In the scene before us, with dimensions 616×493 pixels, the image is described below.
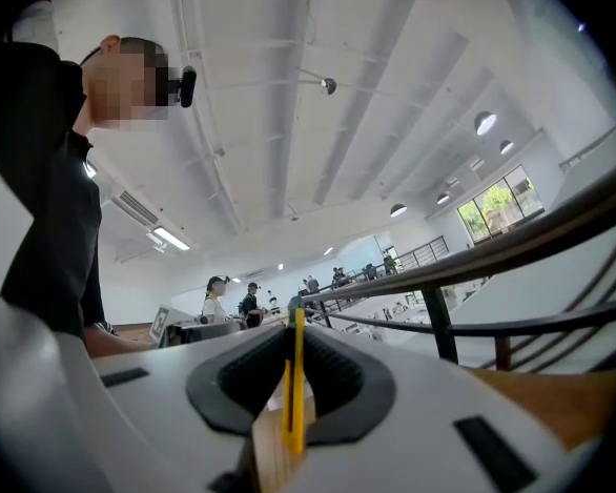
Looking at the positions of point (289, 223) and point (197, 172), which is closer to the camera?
point (197, 172)

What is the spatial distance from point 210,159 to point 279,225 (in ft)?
9.025

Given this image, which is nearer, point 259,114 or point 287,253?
point 259,114

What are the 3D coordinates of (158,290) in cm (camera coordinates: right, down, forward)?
(-403.1, 118.5, 317.9)

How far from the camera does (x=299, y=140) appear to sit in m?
2.671

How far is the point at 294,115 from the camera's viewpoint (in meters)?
2.018

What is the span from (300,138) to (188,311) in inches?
206.56

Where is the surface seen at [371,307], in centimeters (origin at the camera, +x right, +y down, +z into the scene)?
(175.2, 166.2, 403.7)

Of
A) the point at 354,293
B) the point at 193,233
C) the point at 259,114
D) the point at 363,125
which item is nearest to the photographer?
the point at 354,293

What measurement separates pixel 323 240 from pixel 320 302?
3.116 metres

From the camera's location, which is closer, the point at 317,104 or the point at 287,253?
the point at 317,104

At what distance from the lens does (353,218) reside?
514.9 centimetres

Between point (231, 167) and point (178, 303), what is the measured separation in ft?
13.417

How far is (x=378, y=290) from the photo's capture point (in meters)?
0.696

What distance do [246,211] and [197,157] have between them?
1986 millimetres

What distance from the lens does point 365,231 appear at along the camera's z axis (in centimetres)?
508.1

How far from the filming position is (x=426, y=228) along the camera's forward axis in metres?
5.401

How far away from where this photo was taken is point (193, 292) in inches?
152.46

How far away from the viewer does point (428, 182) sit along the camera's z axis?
16.636 feet

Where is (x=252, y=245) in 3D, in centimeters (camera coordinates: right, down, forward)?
(-156.6, -3.3, 434.2)

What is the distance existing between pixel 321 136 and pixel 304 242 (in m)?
2.795

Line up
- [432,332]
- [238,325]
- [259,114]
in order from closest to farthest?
[238,325], [432,332], [259,114]

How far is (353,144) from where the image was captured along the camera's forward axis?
3190mm
